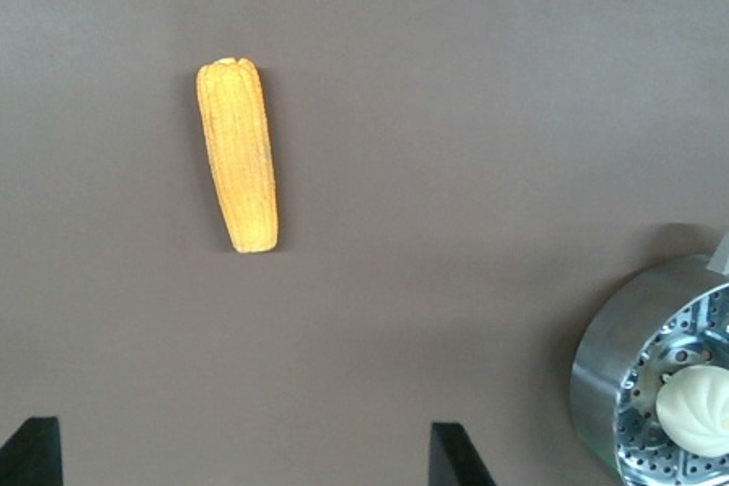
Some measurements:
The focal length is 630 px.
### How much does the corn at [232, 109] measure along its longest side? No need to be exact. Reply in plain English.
Approximately 15 cm.

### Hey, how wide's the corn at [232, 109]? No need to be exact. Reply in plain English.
Maybe 5 cm.

